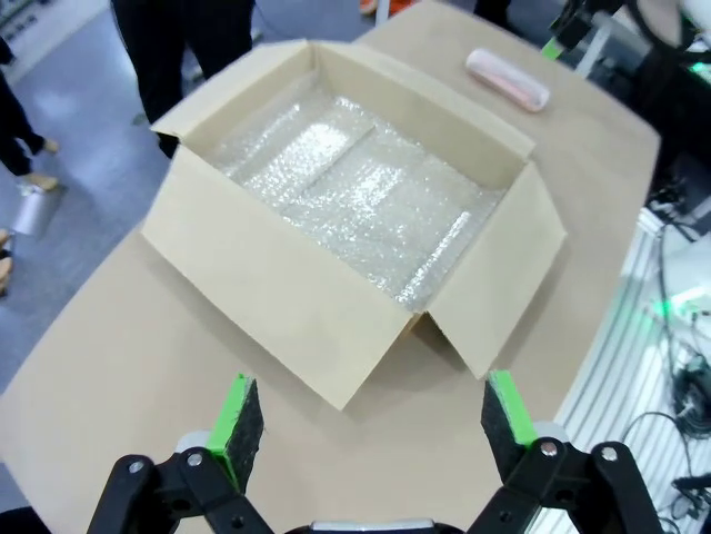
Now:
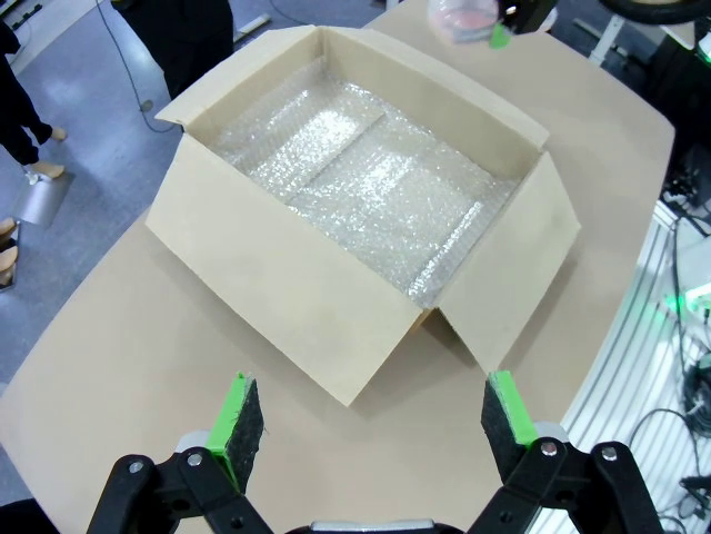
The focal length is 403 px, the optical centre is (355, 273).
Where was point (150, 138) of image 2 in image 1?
[142, 151]
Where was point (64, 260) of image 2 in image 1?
[57, 272]
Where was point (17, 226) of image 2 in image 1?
[10, 237]
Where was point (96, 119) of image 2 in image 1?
[89, 132]
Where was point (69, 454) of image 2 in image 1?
[65, 460]
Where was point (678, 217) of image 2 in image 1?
[664, 224]
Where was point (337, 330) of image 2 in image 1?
[329, 336]
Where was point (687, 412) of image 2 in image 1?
[677, 414]
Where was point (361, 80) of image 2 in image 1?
[351, 94]
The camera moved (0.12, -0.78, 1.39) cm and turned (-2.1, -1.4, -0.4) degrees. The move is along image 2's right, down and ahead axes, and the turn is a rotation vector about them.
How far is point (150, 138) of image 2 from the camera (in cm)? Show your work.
In image 1: (142, 151)
Lens distortion: too large to triangulate
Depth by eye ≈ 161.6 cm
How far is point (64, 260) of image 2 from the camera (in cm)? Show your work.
In image 1: (57, 272)
Lens distortion: too large to triangulate
Depth by eye ≈ 138.9 cm
